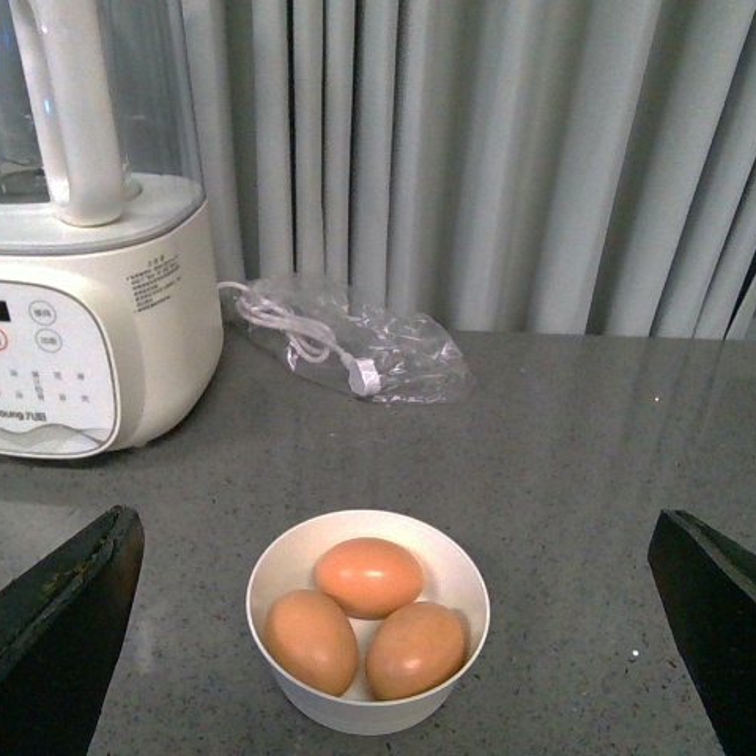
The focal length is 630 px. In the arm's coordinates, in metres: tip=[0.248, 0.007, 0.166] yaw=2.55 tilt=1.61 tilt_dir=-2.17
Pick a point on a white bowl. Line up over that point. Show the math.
White bowl: pixel (367, 711)
Where the gripper would land: below the picture
Offset right in the picture ≈ 0.002 m
Offset up in the picture ≈ 0.092 m
Picture right, in the arm's axes = (cos(yaw), sin(yaw)) = (cos(2.55), sin(2.55)) = (-0.830, 0.558)
Picture up, in the arm's axes = (-sin(yaw), cos(yaw)) = (-0.558, -0.830)
Move = offset right × picture right + offset up × picture up = 0.002 × (-0.830, 0.558) + 0.092 × (-0.558, -0.830) = (-0.053, -0.075) m
Goal = tip + move = (0.248, 0.007) + (-0.053, -0.075) = (0.195, -0.068) m
Length of the move = √((-0.053)² + (-0.075)²) = 0.092 m
Lined up to begin with (within 0.02 m)? 0.092 ≥ 0.02, so no
